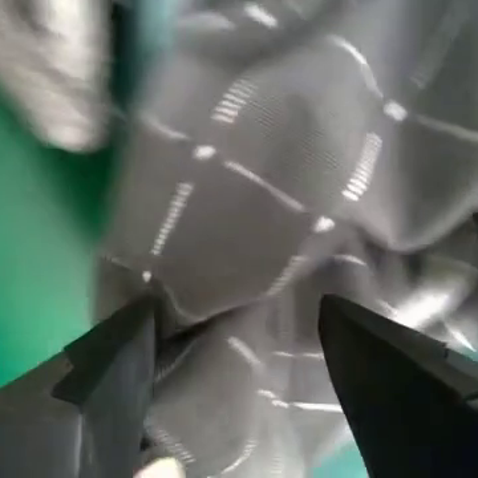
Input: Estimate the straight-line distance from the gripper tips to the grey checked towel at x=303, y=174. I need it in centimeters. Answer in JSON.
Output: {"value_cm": 3.8}
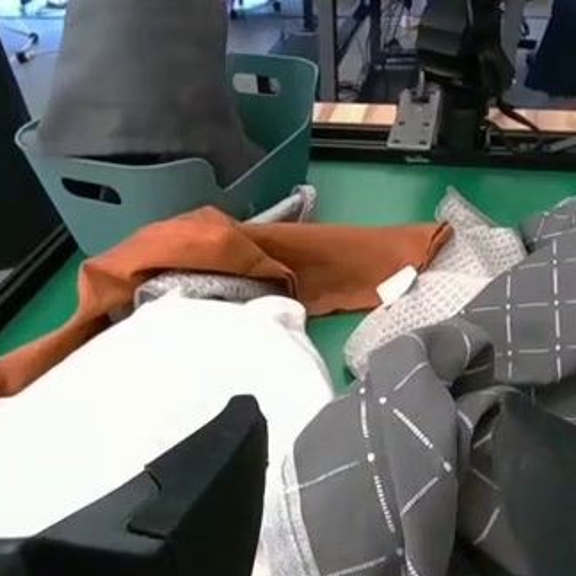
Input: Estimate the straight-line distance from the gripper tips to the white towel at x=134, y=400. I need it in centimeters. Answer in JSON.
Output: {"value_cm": 20.9}
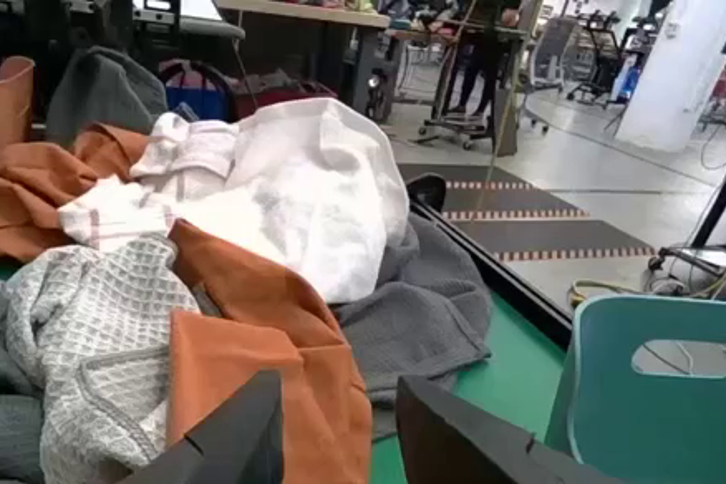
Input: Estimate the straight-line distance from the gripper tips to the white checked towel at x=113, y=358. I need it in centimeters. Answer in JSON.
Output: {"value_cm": 18.6}
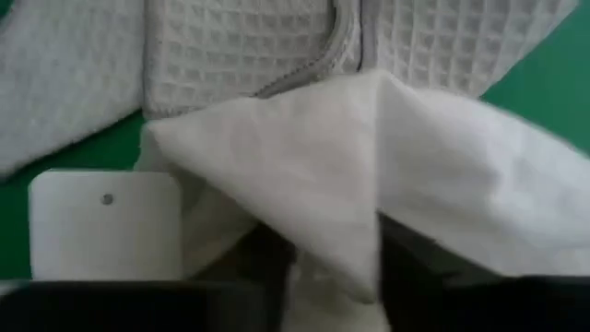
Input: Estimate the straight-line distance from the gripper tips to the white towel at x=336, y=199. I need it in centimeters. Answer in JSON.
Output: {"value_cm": 3.1}
